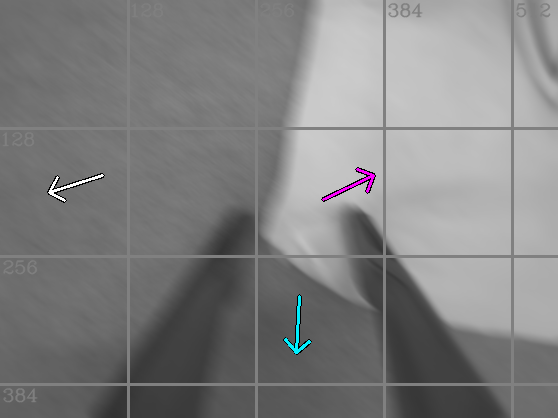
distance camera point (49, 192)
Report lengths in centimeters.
9.5cm

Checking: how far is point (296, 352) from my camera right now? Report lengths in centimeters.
10.0cm

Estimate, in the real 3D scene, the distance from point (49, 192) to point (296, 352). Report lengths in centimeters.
10.0cm

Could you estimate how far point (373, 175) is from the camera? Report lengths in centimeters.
9.7cm

